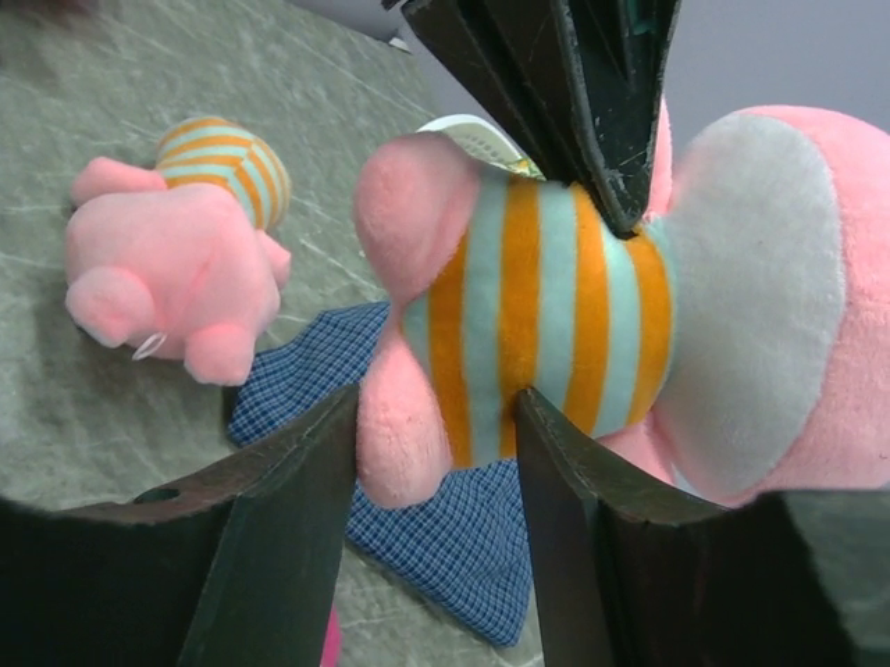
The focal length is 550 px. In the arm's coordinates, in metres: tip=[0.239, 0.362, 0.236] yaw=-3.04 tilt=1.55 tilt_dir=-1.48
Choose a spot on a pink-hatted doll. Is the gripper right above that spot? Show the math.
Pink-hatted doll: at (715, 343)
Spot straight below the gripper: (436, 398)
Offset right in the image ≈ 0.042 m
Offset up in the image ≈ 0.006 m
Image right, in the arm's axes = (cos(yaw), sin(yaw)) = (cos(-3.04), sin(-3.04)) = (-0.995, -0.101)
Image up, in the arm's axes = (-sin(yaw), cos(yaw)) = (0.101, -0.995)
Move = offset right * image right + offset up * image up = 0.042 * (-0.995, -0.101) + 0.006 * (0.101, -0.995) = (-0.041, -0.010) m
Goal = tip + move = (0.239, 0.362) + (-0.041, -0.010) = (0.198, 0.352) m
Length of the move = sqrt((-0.041)^2 + (-0.010)^2) = 0.042 m
Lined up (within 0.02 m)? 0.042 >= 0.02, so no
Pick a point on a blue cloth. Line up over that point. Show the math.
Blue cloth: at (459, 545)
Spot straight below the gripper: (436, 398)
Offset right in the image ≈ 0.195 m
Offset up in the image ≈ 0.046 m, after correcting for the viewing angle (in raw pixels, the point is below the landing spot)
Image right, in the arm's axes = (cos(yaw), sin(yaw)) = (cos(-3.04), sin(-3.04)) = (-0.995, -0.101)
Image up, in the arm's axes = (-sin(yaw), cos(yaw)) = (0.101, -0.995)
Move = offset right * image right + offset up * image up = 0.195 * (-0.995, -0.101) + 0.046 * (0.101, -0.995) = (-0.189, -0.065) m
Goal = tip + move = (0.239, 0.362) + (-0.189, -0.065) = (0.050, 0.297) m
Length of the move = sqrt((-0.189)^2 + (-0.065)^2) = 0.200 m
Already lined up (within 0.02 m)? 0.200 >= 0.02, so no
